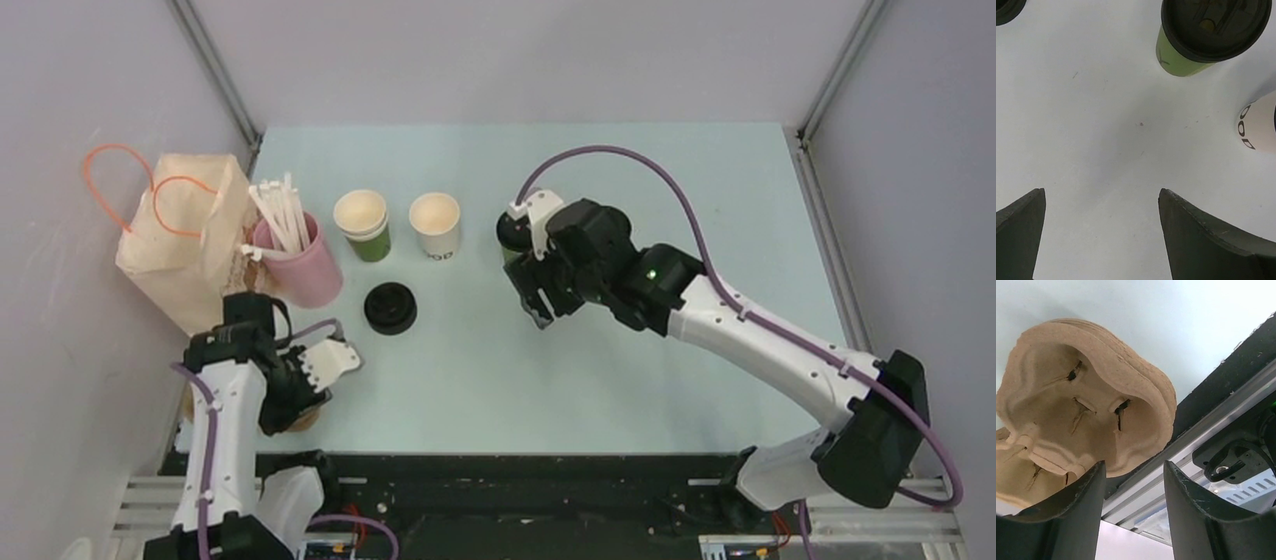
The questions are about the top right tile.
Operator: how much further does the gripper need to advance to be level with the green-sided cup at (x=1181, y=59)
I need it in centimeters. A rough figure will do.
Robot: 15
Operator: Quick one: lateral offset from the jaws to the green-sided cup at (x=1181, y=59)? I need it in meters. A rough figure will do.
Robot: right 0.08
